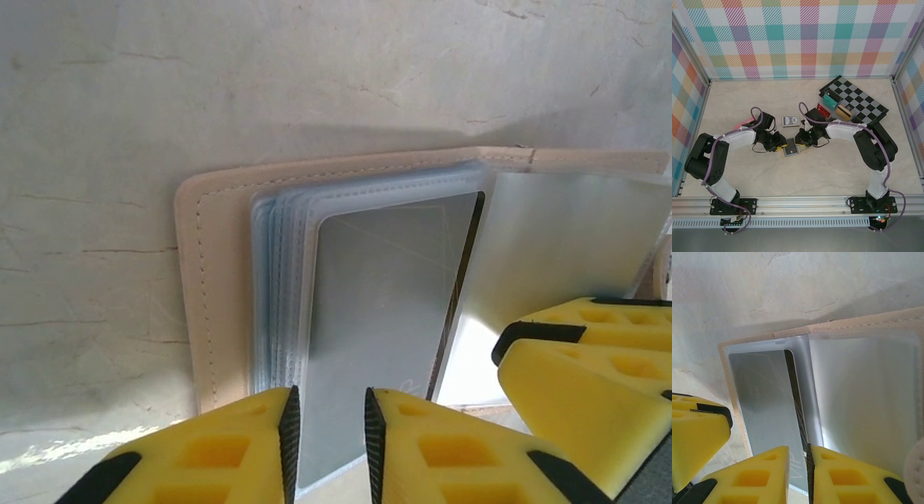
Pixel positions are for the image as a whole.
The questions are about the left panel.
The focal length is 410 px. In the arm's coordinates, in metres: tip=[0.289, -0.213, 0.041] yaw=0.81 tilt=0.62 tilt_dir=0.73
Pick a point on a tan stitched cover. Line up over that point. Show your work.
Tan stitched cover: at (215, 273)
Going straight down, the gripper lands at: (298, 370)
Error right in the picture ≈ -0.014 m
Error up in the picture ≈ 0.029 m
Picture right, in the arm's axes = (cos(yaw), sin(yaw)) = (cos(0.81), sin(0.81)) = (0.689, 0.724)
Picture up, in the arm's axes = (-sin(yaw), cos(yaw)) = (-0.724, 0.689)
Move = error right × picture right + error up × picture up = -0.014 × (0.689, 0.724) + 0.029 × (-0.724, 0.689) = (-0.031, 0.010) m
Target = tip + move = (0.289, -0.213) + (-0.031, 0.010) = (0.258, -0.203) m
Distance to move = √((-0.031)² + 0.010²) = 0.033 m
Lined up before the move (within 0.02 m)? 0.033 ≥ 0.02, so no
